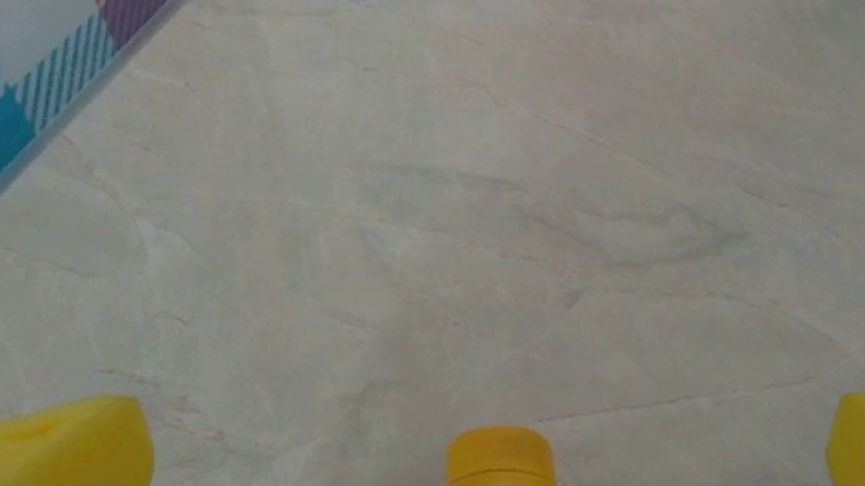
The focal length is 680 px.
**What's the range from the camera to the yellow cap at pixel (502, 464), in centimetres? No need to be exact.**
17

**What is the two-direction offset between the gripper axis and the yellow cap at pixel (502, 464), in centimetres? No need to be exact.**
right: 0; down: 7

